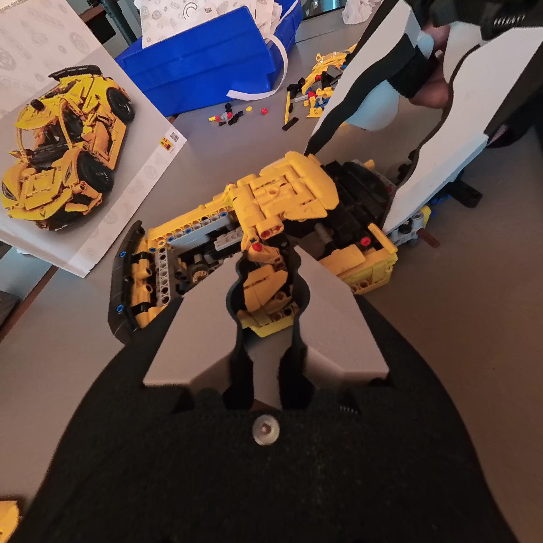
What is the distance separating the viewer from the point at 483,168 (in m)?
0.185

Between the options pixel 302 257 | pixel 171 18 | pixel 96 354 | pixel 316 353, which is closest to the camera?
pixel 316 353

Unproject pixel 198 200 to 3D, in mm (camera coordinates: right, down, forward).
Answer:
(-93, -89, 288)

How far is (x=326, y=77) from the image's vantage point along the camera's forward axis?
0.315 meters

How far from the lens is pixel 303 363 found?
72 mm

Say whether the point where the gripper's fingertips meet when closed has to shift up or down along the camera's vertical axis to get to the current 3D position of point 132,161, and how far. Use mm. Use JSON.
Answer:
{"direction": "up", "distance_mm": 140}

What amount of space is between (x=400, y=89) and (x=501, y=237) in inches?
4.99

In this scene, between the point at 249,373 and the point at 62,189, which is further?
the point at 62,189

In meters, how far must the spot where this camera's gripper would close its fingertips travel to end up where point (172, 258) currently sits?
0.083

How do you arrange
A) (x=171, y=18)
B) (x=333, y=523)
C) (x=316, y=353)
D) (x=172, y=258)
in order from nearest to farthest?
(x=333, y=523) → (x=316, y=353) → (x=172, y=258) → (x=171, y=18)

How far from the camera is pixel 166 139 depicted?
1.188ft

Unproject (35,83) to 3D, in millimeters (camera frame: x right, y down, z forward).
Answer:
(-251, -200, 242)

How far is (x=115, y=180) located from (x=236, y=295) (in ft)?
1.009

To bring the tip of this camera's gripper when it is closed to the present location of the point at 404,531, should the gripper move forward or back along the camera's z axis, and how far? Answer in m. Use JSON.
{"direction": "back", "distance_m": 0.115}

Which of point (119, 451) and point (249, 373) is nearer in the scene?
point (119, 451)

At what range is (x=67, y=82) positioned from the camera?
0.869ft

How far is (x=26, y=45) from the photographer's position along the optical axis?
237mm

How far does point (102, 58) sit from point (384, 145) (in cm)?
37.3

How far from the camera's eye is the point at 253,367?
0.163 m

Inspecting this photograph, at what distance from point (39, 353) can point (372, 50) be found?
0.395 m

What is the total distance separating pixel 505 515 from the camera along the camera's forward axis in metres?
0.098

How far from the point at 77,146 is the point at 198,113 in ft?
0.785

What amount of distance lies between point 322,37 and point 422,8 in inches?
16.23

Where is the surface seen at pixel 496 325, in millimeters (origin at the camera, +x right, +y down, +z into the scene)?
(130, 31, 132)

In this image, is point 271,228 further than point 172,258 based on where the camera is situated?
No

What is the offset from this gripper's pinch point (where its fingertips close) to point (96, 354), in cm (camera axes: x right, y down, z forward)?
(-16.5, 9.3, 6.2)

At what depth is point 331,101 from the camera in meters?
0.169
